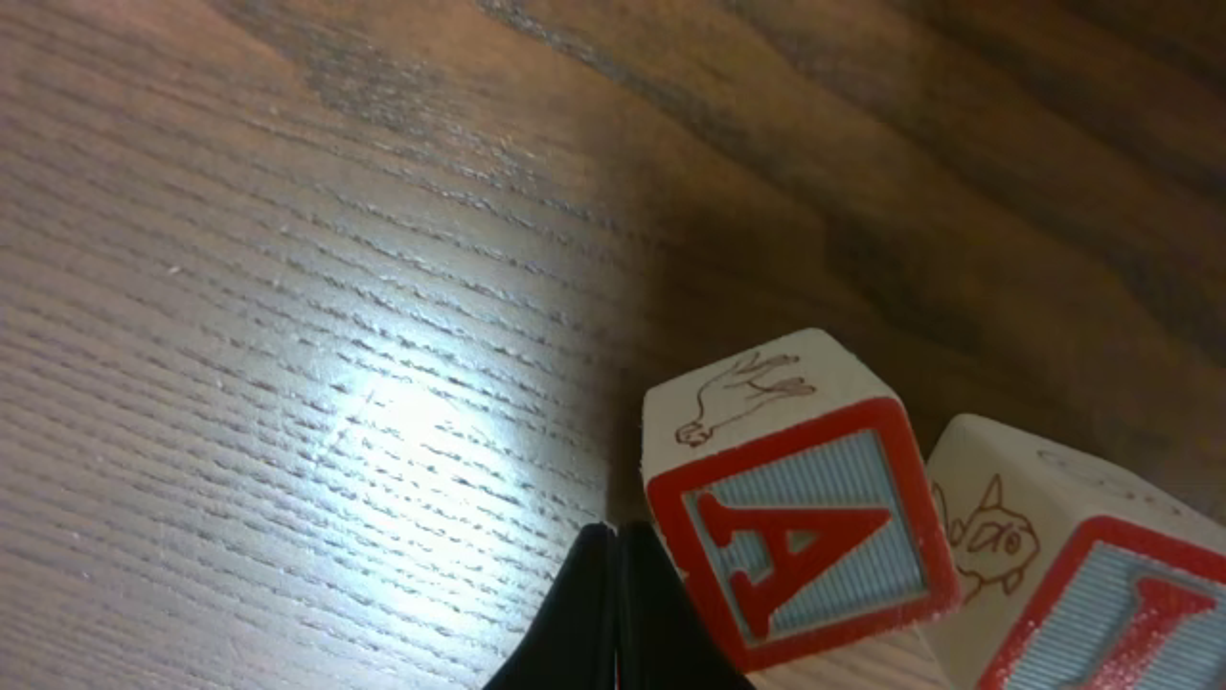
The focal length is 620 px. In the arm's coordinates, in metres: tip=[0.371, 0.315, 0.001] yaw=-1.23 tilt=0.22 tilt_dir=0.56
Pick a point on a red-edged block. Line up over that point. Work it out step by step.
Red-edged block: pixel (742, 597)
Where the gripper would land: (609, 535)
Offset right in the picture ≈ 0.017 m
Offset up in the picture ≈ 0.009 m (measured parallel to the ground, though from here the point appears below the landing spot)
Picture right, in the arm's axes = (cos(yaw), sin(yaw)) = (cos(-1.23), sin(-1.23)) = (0.334, -0.942)
Picture up, in the arm's axes = (-sin(yaw), cos(yaw)) = (0.942, 0.334)
Move = offset right · picture right + offset up · picture up = 0.017 · (0.334, -0.942) + 0.009 · (0.942, 0.334) = (0.014, -0.013) m
New position = tip + move = (0.371, 0.315) + (0.014, -0.013) = (0.385, 0.302) m
Distance to move = √(0.014² + (-0.013)²) = 0.019 m
Lined up to begin with (within 0.02 m)? 0.019 < 0.02, so yes
